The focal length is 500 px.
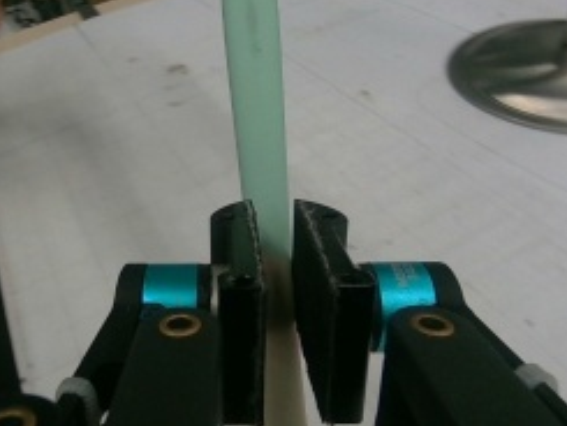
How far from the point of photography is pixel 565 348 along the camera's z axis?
20.7 centimetres

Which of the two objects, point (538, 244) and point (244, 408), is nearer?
point (244, 408)

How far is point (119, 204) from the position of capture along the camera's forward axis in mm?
291

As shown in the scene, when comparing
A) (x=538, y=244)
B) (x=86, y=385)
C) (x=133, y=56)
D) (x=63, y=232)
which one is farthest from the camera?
(x=133, y=56)

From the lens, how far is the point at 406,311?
3.02 inches

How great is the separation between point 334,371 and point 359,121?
0.270 metres

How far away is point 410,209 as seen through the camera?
270mm

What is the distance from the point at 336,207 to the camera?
0.900ft

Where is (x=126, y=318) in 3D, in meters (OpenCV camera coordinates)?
(-0.026, 0.017, 0.079)

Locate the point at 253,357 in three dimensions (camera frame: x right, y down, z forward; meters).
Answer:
(-0.005, 0.022, 0.078)

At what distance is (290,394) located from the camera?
9.5cm

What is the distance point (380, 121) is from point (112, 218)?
0.583ft

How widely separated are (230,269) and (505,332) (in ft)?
0.554

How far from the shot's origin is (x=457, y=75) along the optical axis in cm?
35.9

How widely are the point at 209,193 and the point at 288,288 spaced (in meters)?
0.198

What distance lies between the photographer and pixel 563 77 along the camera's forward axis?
33.2cm

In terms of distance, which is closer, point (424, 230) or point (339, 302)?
point (339, 302)
